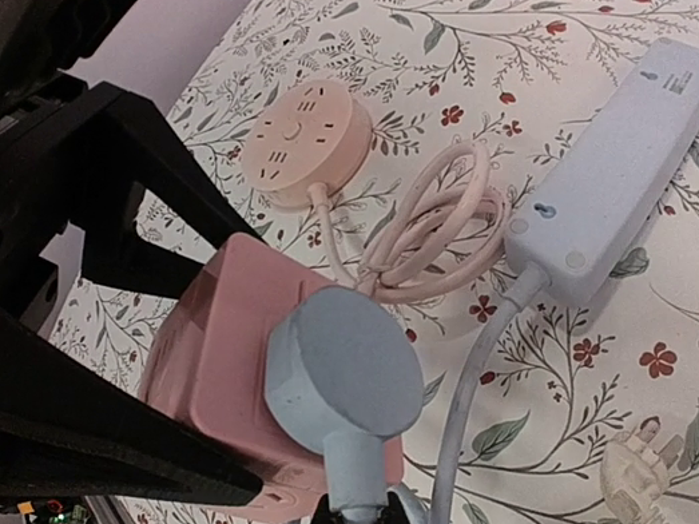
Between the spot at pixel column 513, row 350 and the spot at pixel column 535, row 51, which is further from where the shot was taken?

The spot at pixel column 535, row 51

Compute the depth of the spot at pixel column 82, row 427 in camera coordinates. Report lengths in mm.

65 mm

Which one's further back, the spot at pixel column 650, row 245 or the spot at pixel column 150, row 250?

The spot at pixel column 650, row 245

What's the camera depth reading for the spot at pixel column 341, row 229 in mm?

298 mm

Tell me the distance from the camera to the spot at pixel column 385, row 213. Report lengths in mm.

284 mm

